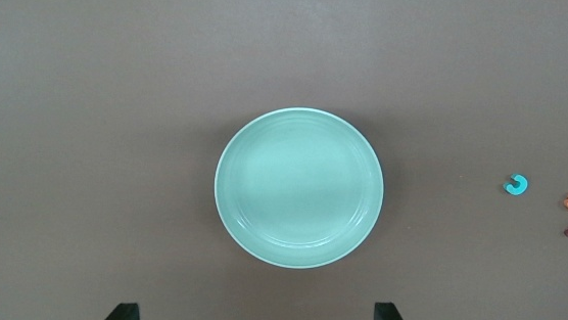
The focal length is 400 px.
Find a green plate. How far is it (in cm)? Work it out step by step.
Location: (298, 188)
Edges: (215, 188), (382, 188)
Span in the image = 382 - 215 = 167 px
Actual span ≈ 19.6 cm
Distance from the camera = focal length × actual span / span in the image = 400 × 19.6 / 167 = 46.9 cm
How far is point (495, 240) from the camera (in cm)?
49.4
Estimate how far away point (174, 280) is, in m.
0.528
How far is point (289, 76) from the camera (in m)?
0.456
